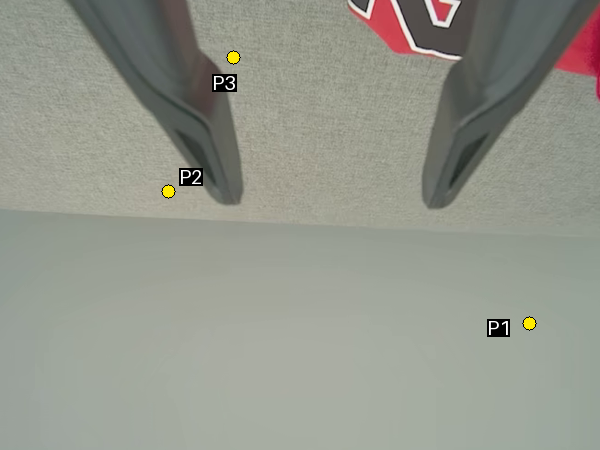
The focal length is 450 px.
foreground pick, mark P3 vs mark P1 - Mark P3.
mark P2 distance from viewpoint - 441mm.
